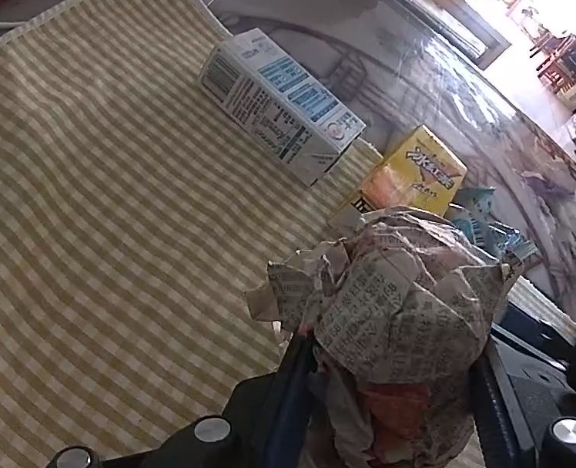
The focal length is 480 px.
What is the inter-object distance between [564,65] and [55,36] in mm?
5095

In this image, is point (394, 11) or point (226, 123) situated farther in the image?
point (394, 11)

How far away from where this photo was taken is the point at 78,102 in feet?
0.819

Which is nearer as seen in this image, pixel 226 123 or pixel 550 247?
pixel 226 123

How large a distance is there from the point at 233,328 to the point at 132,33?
21.7 cm

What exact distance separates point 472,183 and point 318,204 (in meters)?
0.212

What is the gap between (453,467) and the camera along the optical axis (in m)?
0.239

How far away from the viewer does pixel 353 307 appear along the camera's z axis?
10.1cm

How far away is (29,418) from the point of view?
0.157m

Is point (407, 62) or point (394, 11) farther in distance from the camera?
point (394, 11)

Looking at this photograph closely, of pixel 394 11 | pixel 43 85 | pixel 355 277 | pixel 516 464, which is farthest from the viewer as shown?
pixel 394 11

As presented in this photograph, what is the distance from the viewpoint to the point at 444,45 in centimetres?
65.6

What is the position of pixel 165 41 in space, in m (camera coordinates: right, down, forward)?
(-0.093, -0.136, 0.317)

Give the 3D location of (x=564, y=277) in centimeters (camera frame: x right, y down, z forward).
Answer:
(29.5, 4.9, 44.8)

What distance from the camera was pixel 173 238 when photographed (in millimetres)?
239

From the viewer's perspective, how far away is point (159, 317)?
212 mm

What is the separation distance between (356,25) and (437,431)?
512 mm

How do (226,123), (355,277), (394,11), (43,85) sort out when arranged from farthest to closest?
(394,11), (226,123), (43,85), (355,277)

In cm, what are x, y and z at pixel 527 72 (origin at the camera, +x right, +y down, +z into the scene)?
(225.1, -158.2, 396.1)

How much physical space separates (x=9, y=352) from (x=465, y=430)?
0.169 m

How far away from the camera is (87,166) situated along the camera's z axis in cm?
23.4

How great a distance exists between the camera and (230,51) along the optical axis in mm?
286

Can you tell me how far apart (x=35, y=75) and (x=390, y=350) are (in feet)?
0.835
